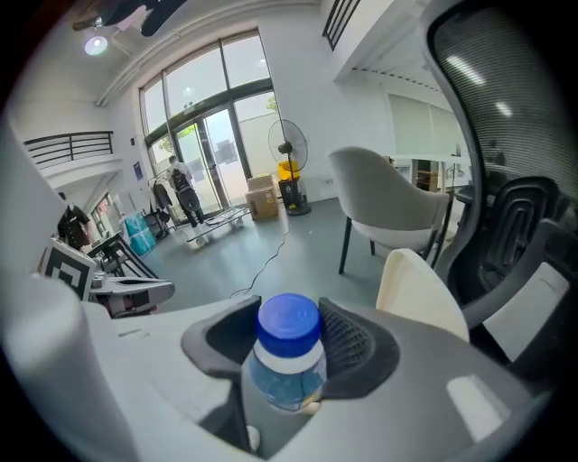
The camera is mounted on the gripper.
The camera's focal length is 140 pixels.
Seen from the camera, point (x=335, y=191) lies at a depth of 2.69 m.
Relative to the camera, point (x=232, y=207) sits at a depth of 2.87 m.
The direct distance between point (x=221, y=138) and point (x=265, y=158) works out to 1.12 m.
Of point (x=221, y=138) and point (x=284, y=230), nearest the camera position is point (x=284, y=230).
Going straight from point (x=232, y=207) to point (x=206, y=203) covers 0.87 m.
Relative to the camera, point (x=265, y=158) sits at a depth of 2.75 m.
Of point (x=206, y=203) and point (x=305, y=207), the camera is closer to point (x=305, y=207).
